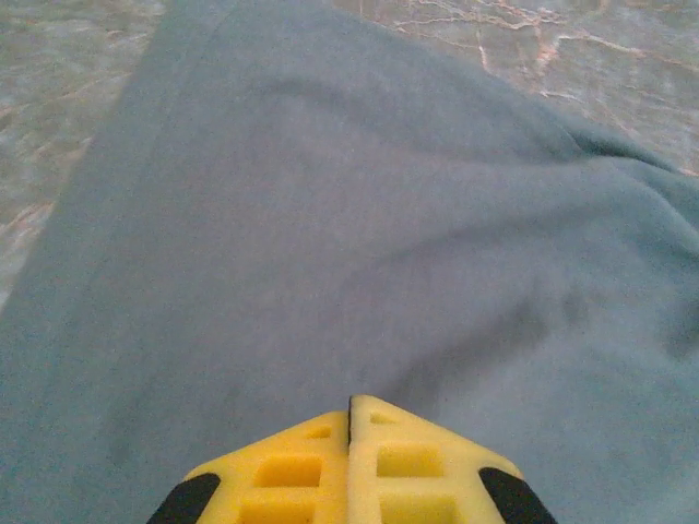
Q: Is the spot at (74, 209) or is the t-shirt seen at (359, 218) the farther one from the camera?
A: The t-shirt seen at (359, 218) sits farther back.
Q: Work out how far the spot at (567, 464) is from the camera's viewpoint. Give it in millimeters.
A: Around 185 mm.
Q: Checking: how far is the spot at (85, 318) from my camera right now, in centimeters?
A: Somewhere near 14.4 cm.
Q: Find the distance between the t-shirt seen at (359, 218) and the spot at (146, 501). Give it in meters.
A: About 0.126 m.
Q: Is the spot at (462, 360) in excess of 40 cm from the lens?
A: No.
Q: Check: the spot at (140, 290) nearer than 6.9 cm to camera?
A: No.
